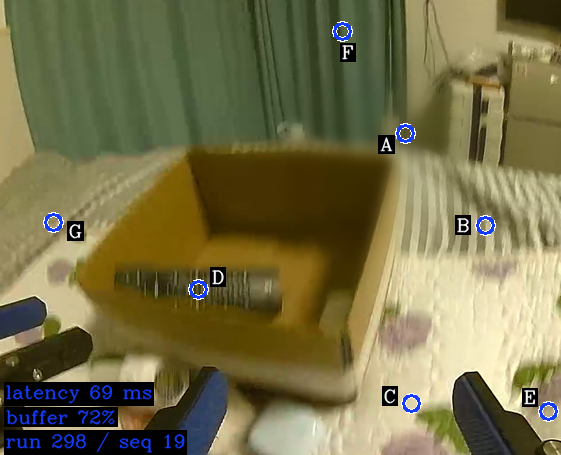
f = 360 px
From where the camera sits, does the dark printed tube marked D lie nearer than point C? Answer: No
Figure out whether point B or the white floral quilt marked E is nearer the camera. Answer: Looks like the white floral quilt marked E.
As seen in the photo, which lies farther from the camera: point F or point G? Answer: It's point F.
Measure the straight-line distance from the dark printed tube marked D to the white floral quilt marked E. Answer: Estimated: 27.9 centimeters.
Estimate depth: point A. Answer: Maybe 207.0 centimeters.
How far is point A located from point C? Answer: Just about 207.8 centimeters.
